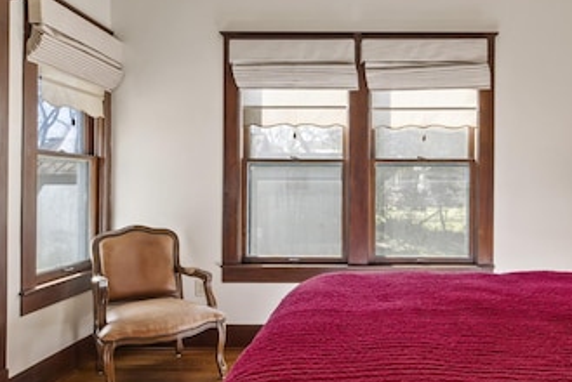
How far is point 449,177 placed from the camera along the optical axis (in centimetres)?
397

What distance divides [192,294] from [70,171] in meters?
1.19

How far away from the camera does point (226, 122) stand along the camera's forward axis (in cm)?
414

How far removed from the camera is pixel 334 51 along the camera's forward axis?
156 inches

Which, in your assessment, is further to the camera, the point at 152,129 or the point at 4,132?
the point at 152,129

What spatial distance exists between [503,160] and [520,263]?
0.77 m

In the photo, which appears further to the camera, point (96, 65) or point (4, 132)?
point (96, 65)

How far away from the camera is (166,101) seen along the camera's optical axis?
4.22 m

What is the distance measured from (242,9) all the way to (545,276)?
114 inches

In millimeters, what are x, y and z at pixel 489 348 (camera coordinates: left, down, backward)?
(-502, 389, -1280)

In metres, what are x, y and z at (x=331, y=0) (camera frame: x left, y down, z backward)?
(-0.35, -1.39, -4.04)

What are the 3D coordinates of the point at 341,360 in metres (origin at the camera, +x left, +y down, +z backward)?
(-0.13, 0.38, -1.20)

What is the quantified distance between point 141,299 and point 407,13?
2.74 m

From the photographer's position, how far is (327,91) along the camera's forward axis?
13.4 ft

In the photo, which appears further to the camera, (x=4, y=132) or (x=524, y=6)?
(x=524, y=6)

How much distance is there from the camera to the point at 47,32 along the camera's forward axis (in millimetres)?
3387

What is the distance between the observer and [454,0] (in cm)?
391

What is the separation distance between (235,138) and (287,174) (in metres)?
0.47

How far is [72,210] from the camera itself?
3.95m

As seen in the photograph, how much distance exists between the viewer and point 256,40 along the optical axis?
407cm

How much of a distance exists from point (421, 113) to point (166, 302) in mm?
2222
